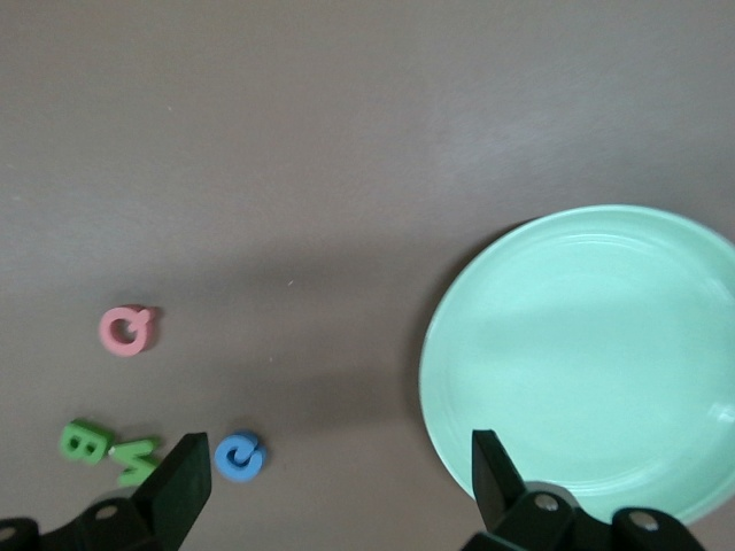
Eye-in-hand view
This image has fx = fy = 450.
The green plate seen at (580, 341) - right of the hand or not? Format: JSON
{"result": true}
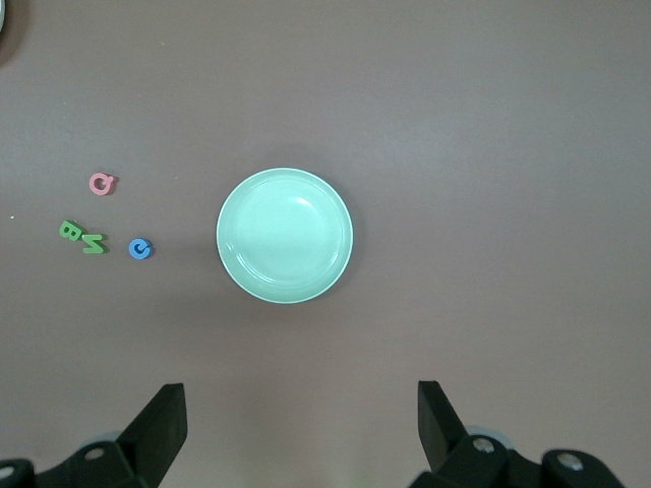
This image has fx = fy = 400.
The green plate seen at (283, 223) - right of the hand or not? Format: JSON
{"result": false}
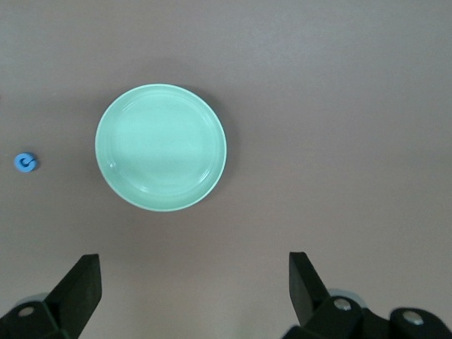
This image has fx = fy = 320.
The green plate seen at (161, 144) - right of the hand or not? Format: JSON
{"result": false}
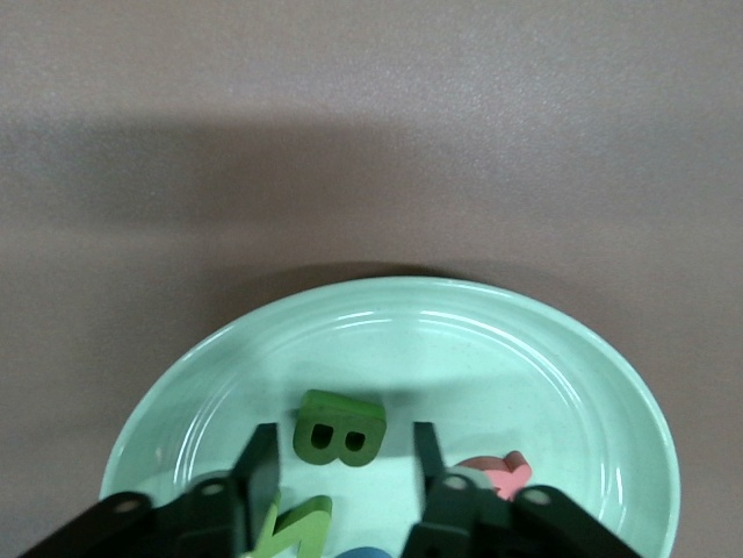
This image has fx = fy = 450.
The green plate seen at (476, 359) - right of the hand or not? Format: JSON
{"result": true}
